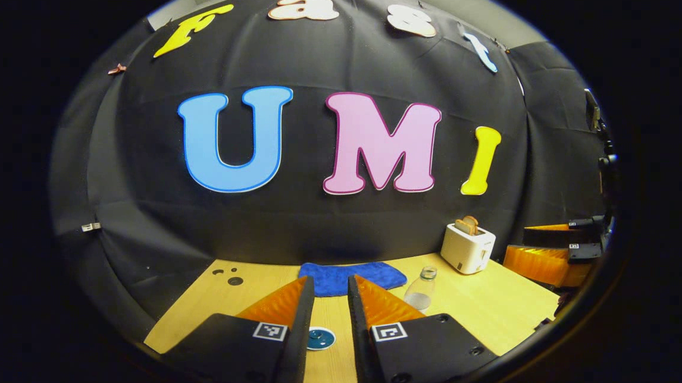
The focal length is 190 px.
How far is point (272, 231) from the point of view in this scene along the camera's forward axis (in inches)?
21.27

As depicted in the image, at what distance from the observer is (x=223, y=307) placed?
0.357 meters

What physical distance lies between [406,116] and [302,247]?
562mm

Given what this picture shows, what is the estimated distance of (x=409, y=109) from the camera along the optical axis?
481 mm

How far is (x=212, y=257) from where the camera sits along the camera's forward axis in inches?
22.77

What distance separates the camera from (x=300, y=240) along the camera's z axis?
0.570m

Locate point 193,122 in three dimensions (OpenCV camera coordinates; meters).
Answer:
(-0.399, -0.216, 0.365)

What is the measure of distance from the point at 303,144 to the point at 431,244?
0.639 meters

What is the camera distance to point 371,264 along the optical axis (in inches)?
24.84

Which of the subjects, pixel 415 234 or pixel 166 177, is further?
pixel 415 234

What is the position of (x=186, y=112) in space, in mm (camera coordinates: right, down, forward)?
(-430, -255, 351)

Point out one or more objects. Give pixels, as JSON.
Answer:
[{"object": "blue lid", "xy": [319, 338]}]

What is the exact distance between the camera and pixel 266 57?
1.241ft

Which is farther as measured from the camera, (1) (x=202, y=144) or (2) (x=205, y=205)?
(2) (x=205, y=205)

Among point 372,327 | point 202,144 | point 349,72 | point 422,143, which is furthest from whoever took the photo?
point 422,143

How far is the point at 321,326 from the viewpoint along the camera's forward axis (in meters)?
0.355

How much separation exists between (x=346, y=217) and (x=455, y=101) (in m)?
0.584

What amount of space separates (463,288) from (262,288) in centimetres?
65.8
